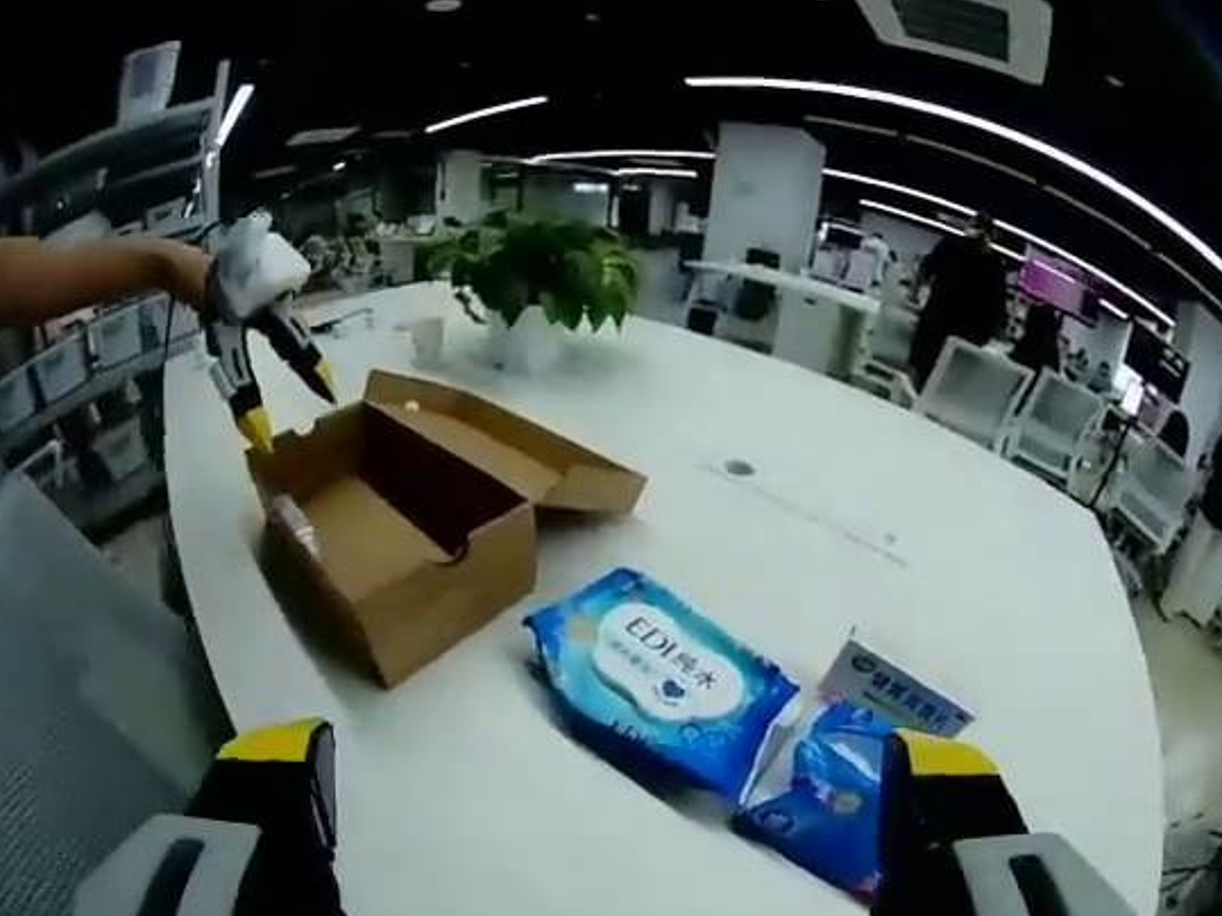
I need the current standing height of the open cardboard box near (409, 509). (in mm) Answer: 95 millimetres
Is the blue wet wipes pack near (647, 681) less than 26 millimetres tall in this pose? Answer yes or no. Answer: No
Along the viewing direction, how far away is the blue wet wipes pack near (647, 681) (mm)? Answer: 289 millimetres
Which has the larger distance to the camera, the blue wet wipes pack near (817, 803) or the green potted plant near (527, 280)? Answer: The green potted plant
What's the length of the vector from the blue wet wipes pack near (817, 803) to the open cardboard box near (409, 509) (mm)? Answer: 439 millimetres
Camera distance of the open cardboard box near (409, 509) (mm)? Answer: 466 millimetres
